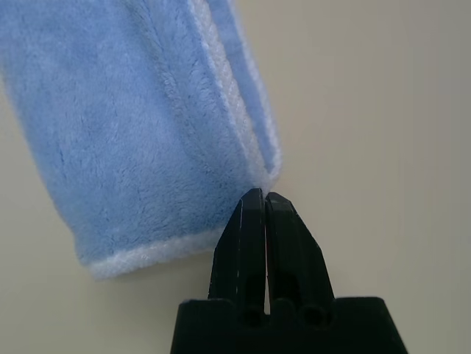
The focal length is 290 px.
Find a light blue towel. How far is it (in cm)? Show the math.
Pixel: (137, 96)
Edges: (31, 151), (256, 68)
Apparent size = √((256 − 31)² + (151 − 68)²) = 240 px
Real size ≈ 11.7 cm
Distance = focal length × real size / apparent size = 290 × 11.7 / 240 = 14.1 cm
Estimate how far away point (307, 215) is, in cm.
19.4
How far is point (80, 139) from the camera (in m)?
0.131
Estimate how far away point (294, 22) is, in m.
0.197
